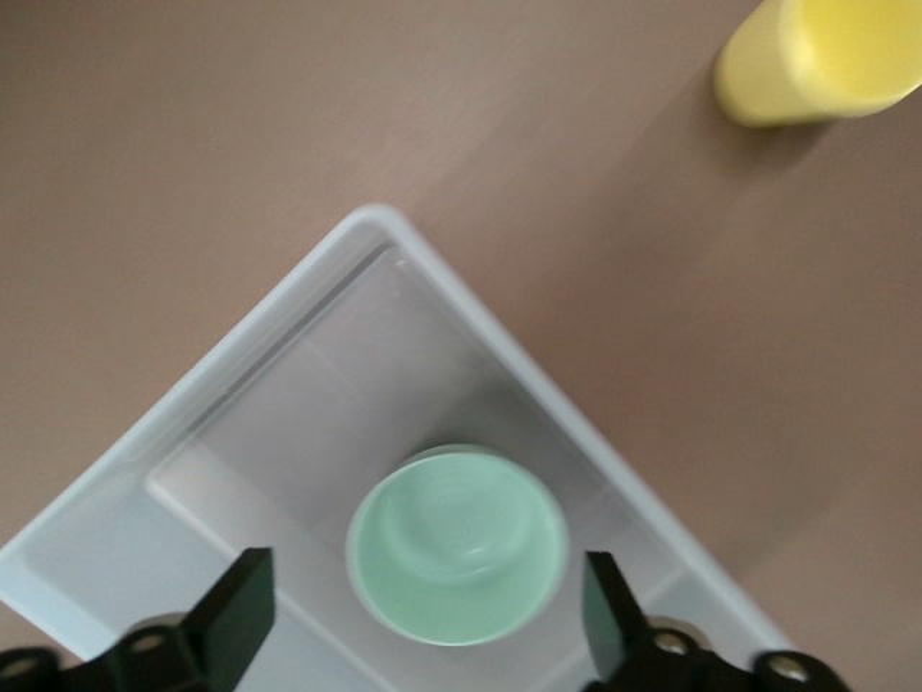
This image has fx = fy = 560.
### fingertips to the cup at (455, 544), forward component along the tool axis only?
7.6 in.

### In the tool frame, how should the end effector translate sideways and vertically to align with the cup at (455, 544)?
0.1 in right and 3.2 in down.

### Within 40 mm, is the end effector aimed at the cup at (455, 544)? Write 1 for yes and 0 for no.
0

